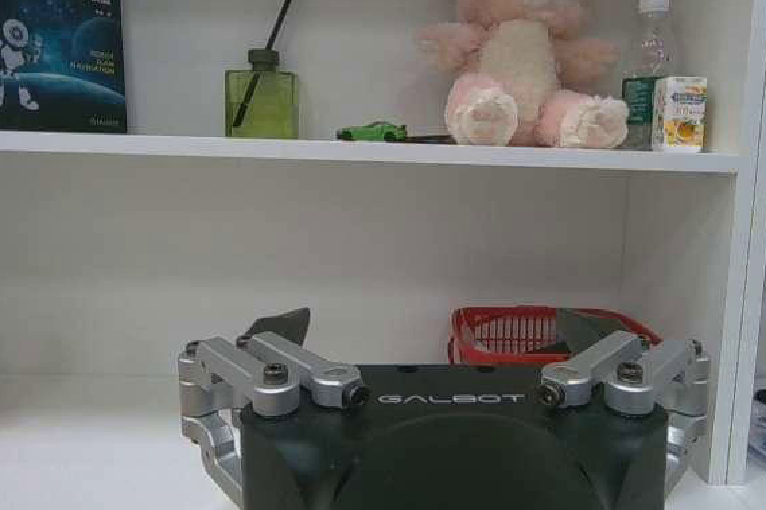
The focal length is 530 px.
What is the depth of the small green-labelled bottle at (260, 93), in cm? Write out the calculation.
True span ≈ 9.3 cm
Edges: (225, 93), (296, 93)
Span in the image = 296 - 225 = 71 px
Depth = focal length × true span / span in the image = 530 × 9.3 / 71 = 69.4 cm
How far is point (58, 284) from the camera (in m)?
0.75
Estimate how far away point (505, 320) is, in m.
0.76
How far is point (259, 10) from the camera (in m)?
0.72
